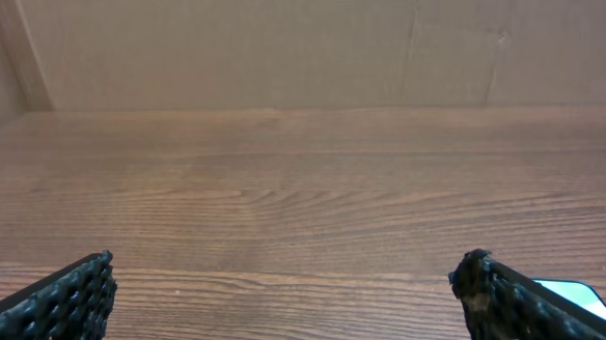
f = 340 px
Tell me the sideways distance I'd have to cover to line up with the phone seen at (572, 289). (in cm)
23.6 cm to the right
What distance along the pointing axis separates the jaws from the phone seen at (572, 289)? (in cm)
12.0 cm
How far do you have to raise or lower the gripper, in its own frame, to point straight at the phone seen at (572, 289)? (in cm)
14.0 cm down
